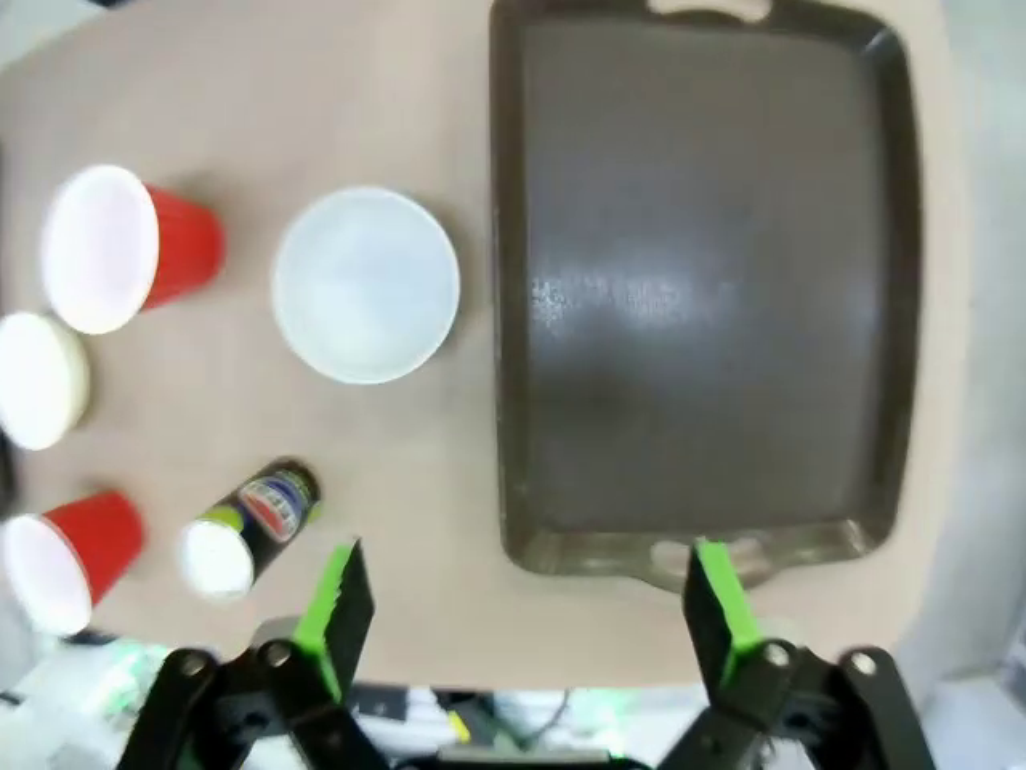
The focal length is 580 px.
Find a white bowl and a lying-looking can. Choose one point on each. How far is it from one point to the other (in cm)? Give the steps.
White bowl: at (364, 300), depth ≈ 37.4 cm
Lying-looking can: at (250, 525), depth ≈ 31.1 cm
Difference in the image plane ≈ 14.9 cm
Depth difference = 37.4 − 31.1 = 6.3 cm
Distance = √(difference in the image plane² + depth difference²) = √(14.9² + 6.3²) = 16.2 cm
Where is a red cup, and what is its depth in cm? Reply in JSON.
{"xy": [66, 554], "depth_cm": 32.0}
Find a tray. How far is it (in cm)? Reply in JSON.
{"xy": [707, 223], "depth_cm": 34.9}
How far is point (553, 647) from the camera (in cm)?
42.4
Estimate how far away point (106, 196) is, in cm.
26.9
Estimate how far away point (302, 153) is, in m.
0.359
